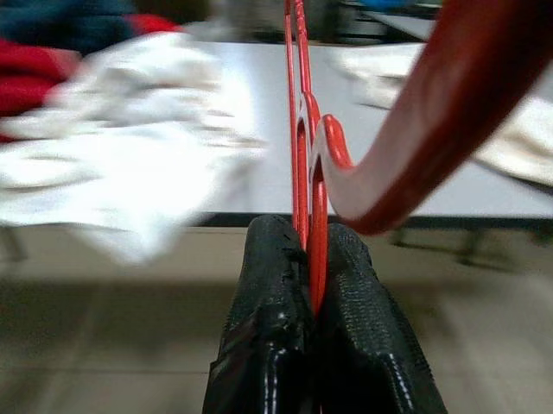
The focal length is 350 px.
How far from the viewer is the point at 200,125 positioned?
13.61 inches

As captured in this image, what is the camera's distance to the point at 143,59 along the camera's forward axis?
15.22 inches

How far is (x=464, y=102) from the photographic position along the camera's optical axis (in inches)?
1.71

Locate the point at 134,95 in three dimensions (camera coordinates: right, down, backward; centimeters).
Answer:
(-16.1, -12.4, -39.6)

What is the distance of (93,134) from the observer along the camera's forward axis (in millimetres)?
365

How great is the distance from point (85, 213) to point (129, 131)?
12.1 centimetres

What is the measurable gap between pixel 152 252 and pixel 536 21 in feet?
0.798

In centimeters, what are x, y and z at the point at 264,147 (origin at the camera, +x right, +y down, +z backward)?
(-1.2, -6.1, -38.1)

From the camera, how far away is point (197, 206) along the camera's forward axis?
271 mm

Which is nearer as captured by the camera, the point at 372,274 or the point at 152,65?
the point at 372,274

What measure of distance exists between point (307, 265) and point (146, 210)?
0.220 metres

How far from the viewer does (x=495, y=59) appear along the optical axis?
41 mm

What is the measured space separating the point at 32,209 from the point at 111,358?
2.667ft

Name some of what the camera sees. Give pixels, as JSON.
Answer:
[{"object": "red hanger", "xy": [301, 165]}]

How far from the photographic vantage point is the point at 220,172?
0.998 ft

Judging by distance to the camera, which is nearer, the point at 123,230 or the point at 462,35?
the point at 462,35

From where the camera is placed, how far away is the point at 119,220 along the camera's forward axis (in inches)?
10.08

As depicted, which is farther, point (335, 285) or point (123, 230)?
point (123, 230)
